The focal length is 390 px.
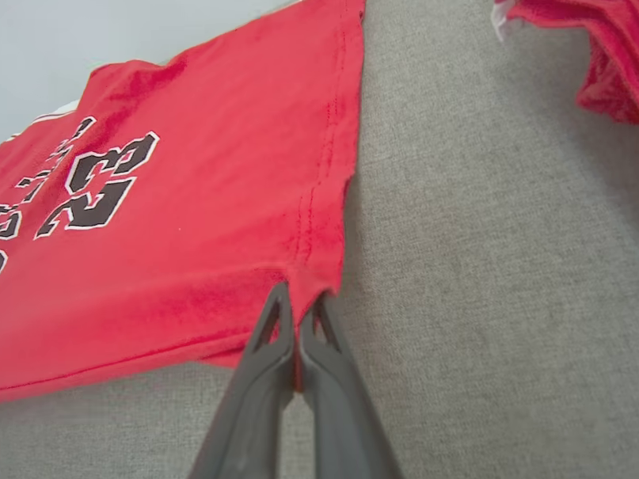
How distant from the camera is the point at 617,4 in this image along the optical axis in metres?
0.108

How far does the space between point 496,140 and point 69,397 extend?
0.238m

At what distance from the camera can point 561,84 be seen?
175 millimetres

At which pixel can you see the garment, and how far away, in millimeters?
(184, 229), 195 millimeters

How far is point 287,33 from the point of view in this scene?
0.908ft

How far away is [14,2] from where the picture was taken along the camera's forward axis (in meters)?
0.477

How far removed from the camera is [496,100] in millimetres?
182

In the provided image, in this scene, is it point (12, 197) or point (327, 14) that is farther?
point (12, 197)

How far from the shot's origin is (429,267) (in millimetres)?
154

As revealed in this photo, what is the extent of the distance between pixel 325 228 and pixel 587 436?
4.47 inches

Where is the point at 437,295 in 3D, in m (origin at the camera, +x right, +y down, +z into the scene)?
(0.045, 0.021, 0.148)

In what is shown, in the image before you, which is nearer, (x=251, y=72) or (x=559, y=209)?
(x=559, y=209)

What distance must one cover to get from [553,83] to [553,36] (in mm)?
34

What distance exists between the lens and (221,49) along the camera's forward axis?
30.5 centimetres

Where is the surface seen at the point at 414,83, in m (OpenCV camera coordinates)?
(0.050, -0.082, 0.207)

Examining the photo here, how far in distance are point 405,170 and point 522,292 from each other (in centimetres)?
7.2

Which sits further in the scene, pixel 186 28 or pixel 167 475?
pixel 186 28

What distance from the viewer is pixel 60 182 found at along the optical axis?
0.271 meters
